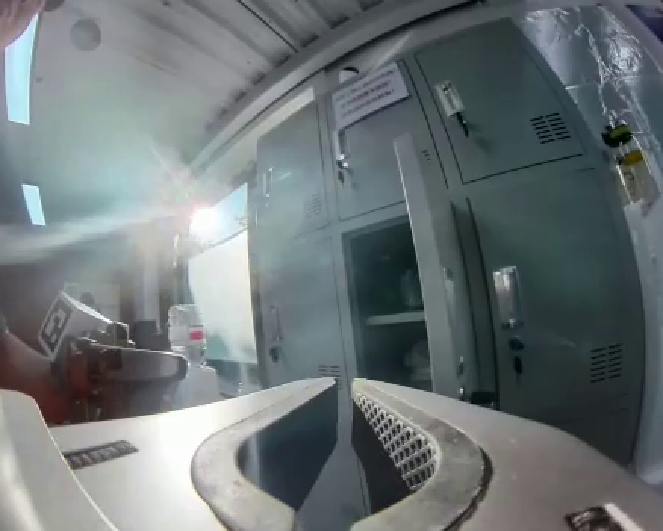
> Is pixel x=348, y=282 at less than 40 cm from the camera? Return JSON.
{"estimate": false}
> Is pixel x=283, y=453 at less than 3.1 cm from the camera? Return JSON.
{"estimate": false}
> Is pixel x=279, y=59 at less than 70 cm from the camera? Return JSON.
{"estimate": false}
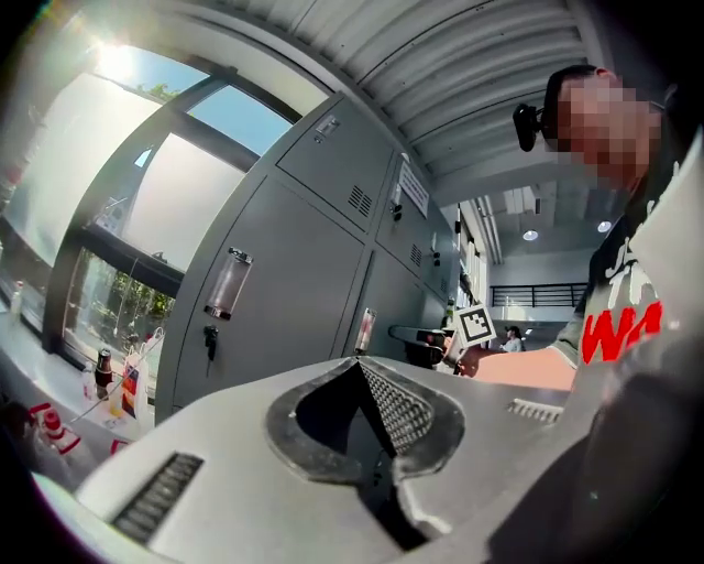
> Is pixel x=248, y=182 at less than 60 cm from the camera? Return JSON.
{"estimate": true}
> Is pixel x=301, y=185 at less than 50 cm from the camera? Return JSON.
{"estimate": true}
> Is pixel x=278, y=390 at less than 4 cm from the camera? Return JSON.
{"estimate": false}
